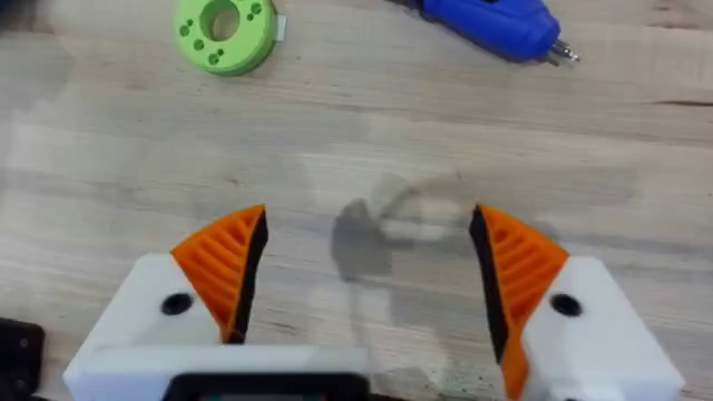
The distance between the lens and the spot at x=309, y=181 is 0.367 m.
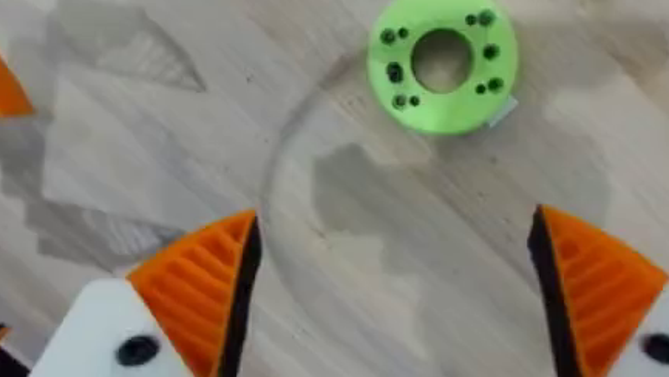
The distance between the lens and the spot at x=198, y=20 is 0.369 m.
